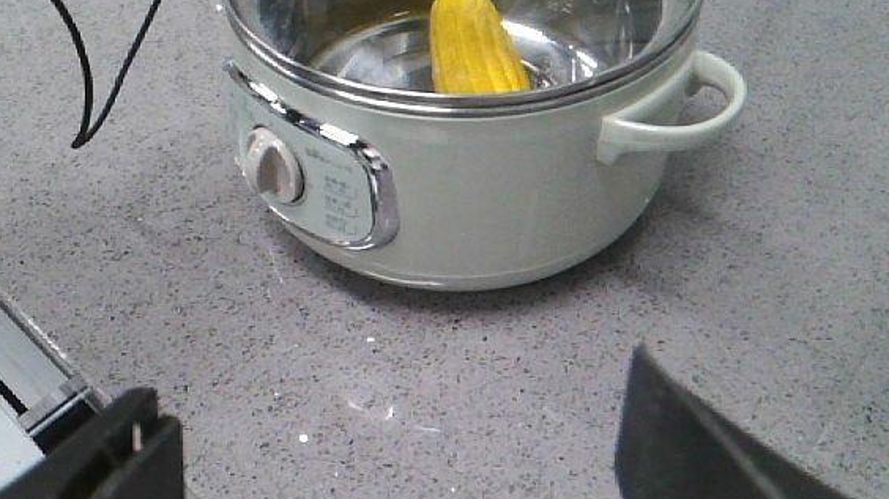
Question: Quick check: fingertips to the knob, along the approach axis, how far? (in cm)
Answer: 25.8

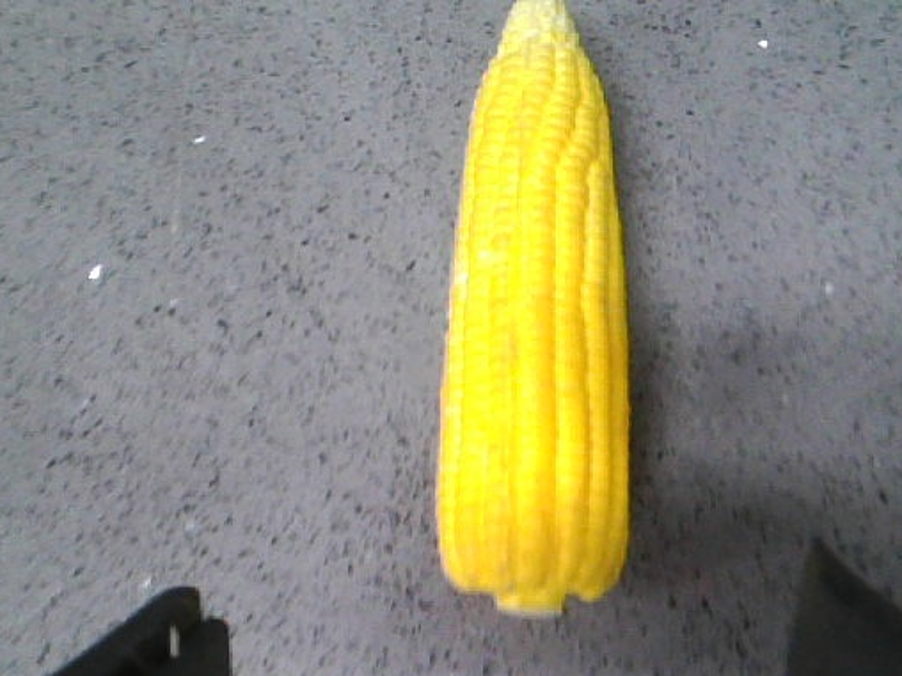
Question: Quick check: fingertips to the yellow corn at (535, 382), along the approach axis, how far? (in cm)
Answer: 11.3

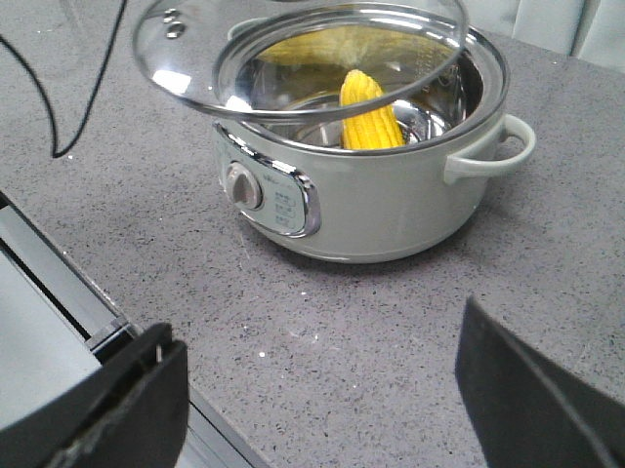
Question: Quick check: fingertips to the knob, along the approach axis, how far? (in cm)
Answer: 26.1

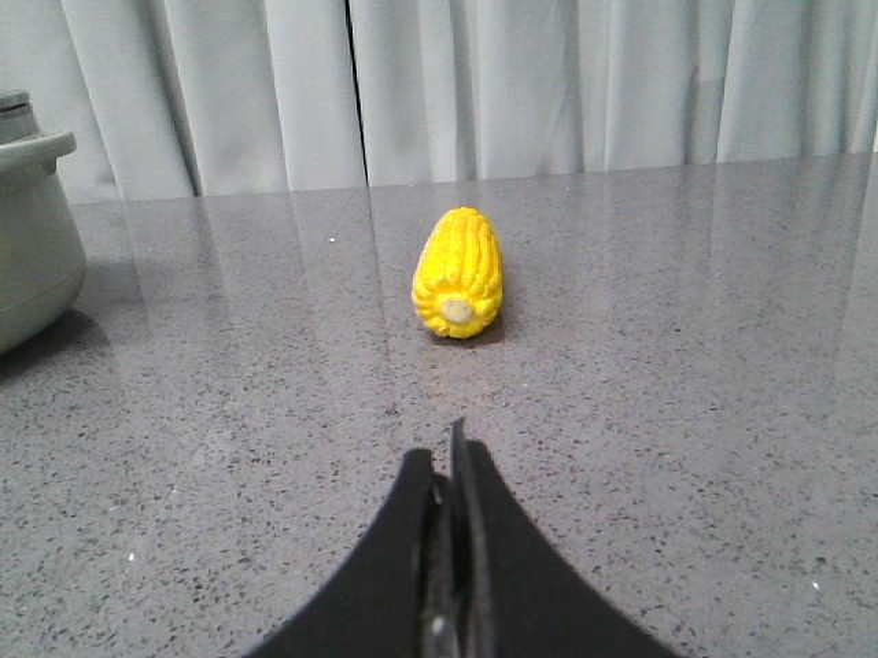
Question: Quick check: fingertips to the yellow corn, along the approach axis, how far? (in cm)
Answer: 24.9

